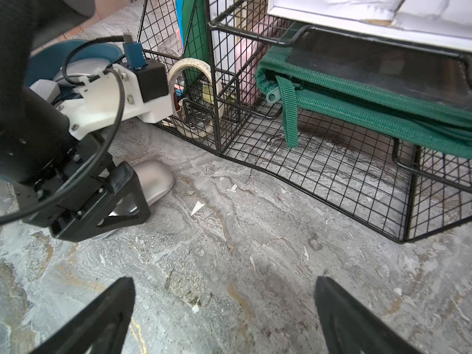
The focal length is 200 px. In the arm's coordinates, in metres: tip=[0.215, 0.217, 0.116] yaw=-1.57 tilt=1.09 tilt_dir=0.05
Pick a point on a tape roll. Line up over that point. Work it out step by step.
Tape roll: at (185, 130)
Going straight down, the gripper lands at: (238, 306)
Offset right in the picture: about -0.071 m
Offset up in the picture: about 0.201 m
Picture right, in the arm's axes = (cos(yaw), sin(yaw)) = (cos(-1.57), sin(-1.57)) = (0.001, -1.000)
Picture up, in the arm's axes = (-sin(yaw), cos(yaw)) = (1.000, 0.001)
Move = offset right * picture right + offset up * picture up = -0.071 * (0.001, -1.000) + 0.201 * (1.000, 0.001) = (0.201, 0.071) m
New position = tip + move = (0.215, 0.217) + (0.201, 0.071) = (0.416, 0.288) m
Distance to move = sqrt(0.201^2 + 0.071^2) = 0.213 m
Lined up to begin with (within 0.02 m)? 0.213 >= 0.02, so no
